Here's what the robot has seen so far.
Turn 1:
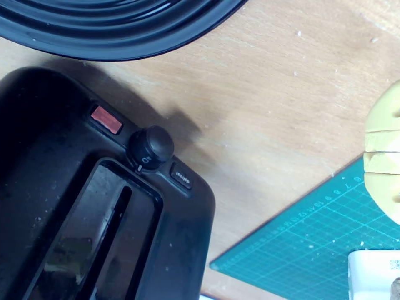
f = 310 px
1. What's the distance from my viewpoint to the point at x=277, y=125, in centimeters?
29.1
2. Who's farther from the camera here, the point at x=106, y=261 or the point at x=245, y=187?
point at x=245, y=187
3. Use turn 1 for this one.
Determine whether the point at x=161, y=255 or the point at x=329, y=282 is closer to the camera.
point at x=161, y=255
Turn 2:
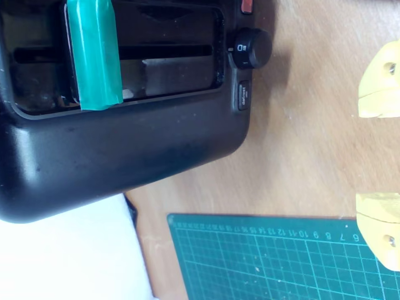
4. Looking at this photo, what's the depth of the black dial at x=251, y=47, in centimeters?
27.1
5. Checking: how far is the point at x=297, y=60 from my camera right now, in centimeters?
31.5
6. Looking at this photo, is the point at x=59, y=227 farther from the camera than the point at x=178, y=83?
yes
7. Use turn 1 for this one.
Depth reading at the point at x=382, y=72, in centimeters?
23.6
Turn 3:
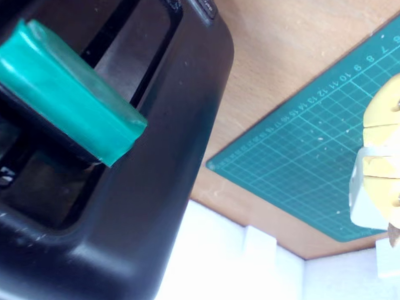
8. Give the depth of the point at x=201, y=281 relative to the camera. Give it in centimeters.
55.7
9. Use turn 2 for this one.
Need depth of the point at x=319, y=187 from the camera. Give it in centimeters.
32.5
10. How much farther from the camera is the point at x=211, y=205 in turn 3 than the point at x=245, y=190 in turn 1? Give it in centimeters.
25.6
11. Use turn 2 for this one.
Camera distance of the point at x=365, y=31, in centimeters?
26.5
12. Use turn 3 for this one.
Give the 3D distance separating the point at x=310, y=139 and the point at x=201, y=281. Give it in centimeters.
32.3
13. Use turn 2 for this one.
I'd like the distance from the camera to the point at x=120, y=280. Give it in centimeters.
59.5
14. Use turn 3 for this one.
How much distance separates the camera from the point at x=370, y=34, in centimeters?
28.6
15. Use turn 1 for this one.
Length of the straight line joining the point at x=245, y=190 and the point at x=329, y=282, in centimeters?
24.6
